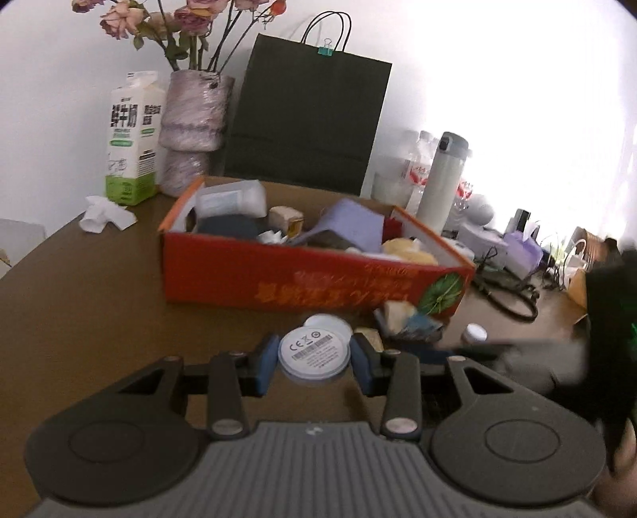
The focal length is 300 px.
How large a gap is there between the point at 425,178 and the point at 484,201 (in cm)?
18.5

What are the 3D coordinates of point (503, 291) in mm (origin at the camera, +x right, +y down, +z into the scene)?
(340, 44, 457)

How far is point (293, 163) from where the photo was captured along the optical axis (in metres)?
0.505

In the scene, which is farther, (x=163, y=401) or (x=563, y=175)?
(x=563, y=175)

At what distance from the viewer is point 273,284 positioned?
25.8 cm

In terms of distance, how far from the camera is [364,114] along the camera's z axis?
47.2 cm

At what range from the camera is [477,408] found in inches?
2.36

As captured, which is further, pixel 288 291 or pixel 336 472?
pixel 288 291

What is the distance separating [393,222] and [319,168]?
0.168 metres

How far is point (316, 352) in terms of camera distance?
0.133 m

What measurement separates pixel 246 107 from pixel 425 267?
1.275 feet

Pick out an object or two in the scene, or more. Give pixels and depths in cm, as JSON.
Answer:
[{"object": "milk carton", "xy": [133, 140], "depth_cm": 38.0}, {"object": "black paper bag", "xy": [307, 120], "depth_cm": 47.1}, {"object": "barcode label", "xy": [313, 352], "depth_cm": 13.3}, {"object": "white flask", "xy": [442, 181], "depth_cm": 51.7}, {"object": "red cardboard box", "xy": [303, 275], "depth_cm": 25.9}]

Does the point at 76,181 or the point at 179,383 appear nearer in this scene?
the point at 179,383

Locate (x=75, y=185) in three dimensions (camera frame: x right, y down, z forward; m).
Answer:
(-0.607, -0.205, 0.551)

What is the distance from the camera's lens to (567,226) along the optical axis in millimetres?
773

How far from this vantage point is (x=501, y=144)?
625 millimetres

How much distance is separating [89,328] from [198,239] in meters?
0.125

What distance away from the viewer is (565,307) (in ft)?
1.553
